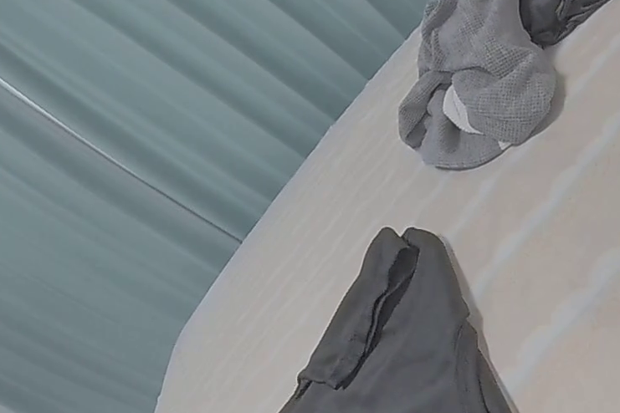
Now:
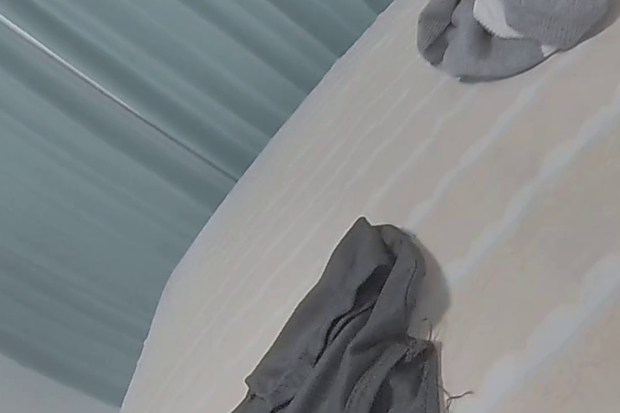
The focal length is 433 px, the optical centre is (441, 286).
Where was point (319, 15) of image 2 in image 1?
[312, 82]
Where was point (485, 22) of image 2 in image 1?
[453, 118]
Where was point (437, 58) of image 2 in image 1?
[416, 143]
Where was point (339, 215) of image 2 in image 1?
[339, 286]
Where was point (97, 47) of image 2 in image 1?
[103, 117]
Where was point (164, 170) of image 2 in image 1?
[170, 232]
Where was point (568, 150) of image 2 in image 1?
[515, 239]
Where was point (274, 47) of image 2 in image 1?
[271, 113]
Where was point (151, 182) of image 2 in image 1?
[158, 244]
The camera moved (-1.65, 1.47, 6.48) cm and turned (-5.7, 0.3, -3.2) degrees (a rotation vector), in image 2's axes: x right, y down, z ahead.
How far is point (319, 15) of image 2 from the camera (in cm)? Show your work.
Same point in image 1: (312, 82)
Lens distortion: too large to triangulate
Depth by eye ≈ 125.2 cm
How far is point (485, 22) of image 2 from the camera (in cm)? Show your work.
Same point in image 1: (453, 118)
Lens distortion: too large to triangulate
Depth by eye ≈ 31.5 cm
